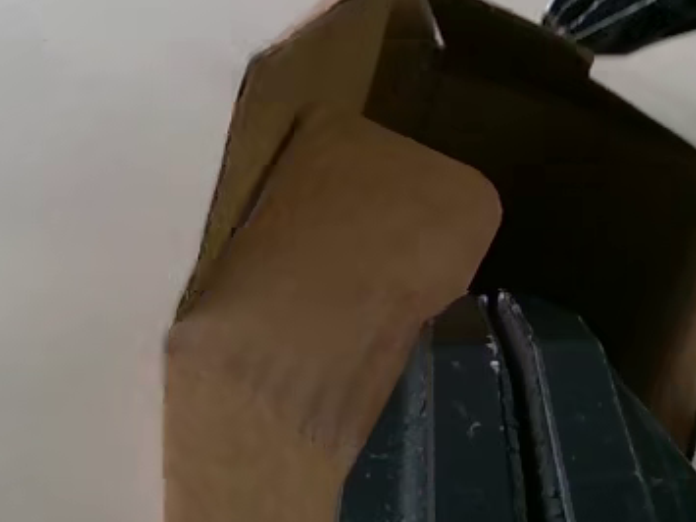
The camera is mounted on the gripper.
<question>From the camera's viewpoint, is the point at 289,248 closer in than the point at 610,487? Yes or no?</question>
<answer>No.</answer>
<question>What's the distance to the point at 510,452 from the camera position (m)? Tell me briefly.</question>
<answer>It's roughly 0.062 metres from the lens.</answer>
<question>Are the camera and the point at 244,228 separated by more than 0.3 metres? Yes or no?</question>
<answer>No.</answer>
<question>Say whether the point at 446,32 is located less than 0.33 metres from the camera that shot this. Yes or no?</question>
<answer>Yes.</answer>
